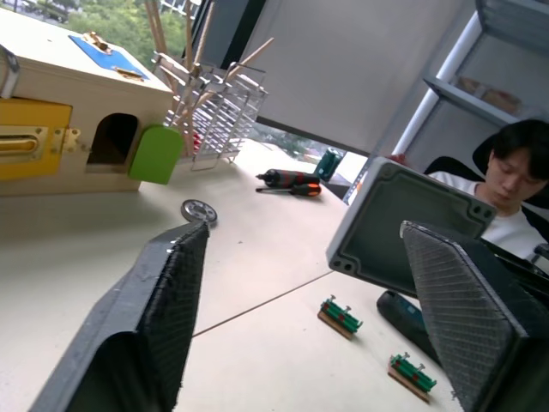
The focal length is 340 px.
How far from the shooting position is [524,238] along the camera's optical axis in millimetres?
967

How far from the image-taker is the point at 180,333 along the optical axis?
7.4cm

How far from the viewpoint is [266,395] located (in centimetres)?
26.5

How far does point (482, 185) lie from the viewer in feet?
3.122

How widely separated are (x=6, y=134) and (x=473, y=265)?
0.313 metres

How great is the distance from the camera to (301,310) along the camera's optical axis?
14.68 inches

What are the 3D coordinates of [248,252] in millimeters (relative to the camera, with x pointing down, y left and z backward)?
(58, 33, -414)

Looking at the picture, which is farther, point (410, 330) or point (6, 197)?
point (410, 330)

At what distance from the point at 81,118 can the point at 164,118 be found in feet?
0.285

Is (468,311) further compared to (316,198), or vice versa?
(316,198)

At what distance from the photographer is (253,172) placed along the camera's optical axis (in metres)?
0.645

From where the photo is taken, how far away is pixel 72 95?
0.921 ft

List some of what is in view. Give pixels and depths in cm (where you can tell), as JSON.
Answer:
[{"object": "lid", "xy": [377, 225]}, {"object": "person", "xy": [515, 184], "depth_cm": 87.1}]

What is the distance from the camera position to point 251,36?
792 millimetres

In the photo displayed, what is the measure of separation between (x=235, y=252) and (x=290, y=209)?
8.22 inches

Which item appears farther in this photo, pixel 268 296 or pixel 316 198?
pixel 316 198

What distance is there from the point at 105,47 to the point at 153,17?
71 mm

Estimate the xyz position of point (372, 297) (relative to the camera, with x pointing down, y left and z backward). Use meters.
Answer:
(0.128, -0.135, -0.468)
